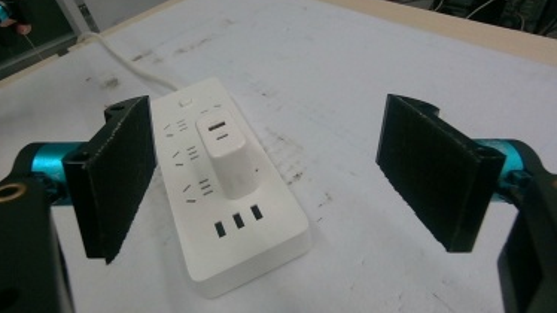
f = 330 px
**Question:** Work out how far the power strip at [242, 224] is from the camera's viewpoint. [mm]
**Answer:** 222 millimeters

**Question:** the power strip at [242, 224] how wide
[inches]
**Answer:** 3.3 inches

